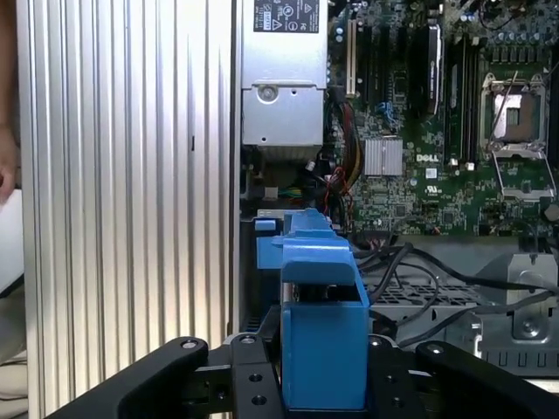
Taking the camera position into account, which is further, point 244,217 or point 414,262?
point 414,262

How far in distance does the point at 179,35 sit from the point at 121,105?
11.2cm

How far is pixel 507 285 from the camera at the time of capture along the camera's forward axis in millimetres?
334

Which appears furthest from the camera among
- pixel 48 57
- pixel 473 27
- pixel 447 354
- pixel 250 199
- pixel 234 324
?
pixel 48 57

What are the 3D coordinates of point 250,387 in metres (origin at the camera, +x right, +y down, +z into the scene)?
(-0.008, 0.045, 0.090)

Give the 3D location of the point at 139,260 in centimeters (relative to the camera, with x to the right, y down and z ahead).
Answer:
(-17.4, 5.8, 43.0)

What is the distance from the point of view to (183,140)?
1.403 ft

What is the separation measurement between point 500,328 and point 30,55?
615 millimetres

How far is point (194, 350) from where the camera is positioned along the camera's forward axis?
108 millimetres

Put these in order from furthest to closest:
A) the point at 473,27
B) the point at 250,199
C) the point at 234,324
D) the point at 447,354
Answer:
the point at 473,27 > the point at 250,199 > the point at 234,324 > the point at 447,354

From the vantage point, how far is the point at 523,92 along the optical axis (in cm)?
40.4

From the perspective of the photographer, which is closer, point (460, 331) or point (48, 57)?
point (460, 331)

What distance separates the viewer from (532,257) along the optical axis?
33.4 cm

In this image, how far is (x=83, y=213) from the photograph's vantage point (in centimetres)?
43.0

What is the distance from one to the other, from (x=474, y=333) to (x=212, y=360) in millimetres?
252

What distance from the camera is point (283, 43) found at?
262 millimetres

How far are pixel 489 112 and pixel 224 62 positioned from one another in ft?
1.07

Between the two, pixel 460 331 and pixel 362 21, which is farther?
pixel 362 21

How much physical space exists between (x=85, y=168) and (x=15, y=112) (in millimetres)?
147

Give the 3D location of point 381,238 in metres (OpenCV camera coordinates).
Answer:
(0.121, 0.029, 0.410)

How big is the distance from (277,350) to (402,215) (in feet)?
1.08

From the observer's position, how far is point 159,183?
0.43m

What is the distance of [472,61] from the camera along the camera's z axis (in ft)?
1.30
